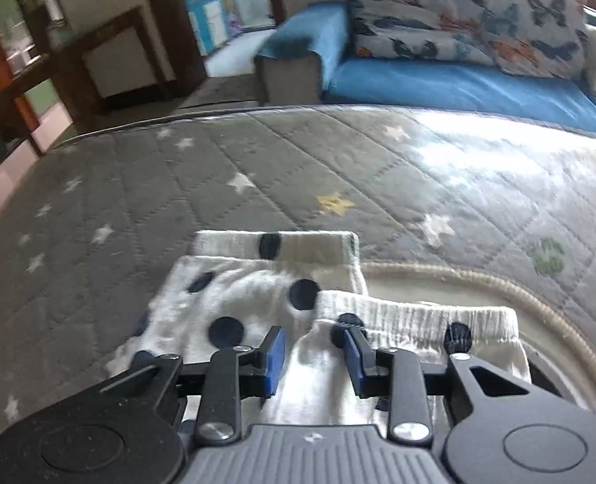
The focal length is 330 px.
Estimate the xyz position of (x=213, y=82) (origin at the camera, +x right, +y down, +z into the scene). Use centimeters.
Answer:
(-62.7, -117.2, 220.4)

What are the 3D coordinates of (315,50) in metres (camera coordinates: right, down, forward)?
(0.050, -0.606, 0.928)

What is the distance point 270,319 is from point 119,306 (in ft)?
0.428

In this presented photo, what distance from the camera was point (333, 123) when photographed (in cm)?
31.9

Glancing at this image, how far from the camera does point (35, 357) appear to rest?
0.672 ft

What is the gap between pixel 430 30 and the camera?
3.767ft

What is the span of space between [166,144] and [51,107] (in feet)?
12.874

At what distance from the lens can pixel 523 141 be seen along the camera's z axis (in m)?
0.265

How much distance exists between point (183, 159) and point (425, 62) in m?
1.211

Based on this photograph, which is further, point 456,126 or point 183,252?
point 456,126

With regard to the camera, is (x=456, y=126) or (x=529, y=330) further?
(x=456, y=126)

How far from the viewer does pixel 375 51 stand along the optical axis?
3.971ft

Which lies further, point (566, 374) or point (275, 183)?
point (275, 183)

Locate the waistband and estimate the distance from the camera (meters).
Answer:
(425, 320), 0.143 meters

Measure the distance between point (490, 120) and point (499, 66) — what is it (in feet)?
3.958

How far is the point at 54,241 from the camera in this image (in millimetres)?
292

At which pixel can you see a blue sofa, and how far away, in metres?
(446, 84), 0.997 metres

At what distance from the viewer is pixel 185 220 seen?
266 mm

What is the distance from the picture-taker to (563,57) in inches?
38.71
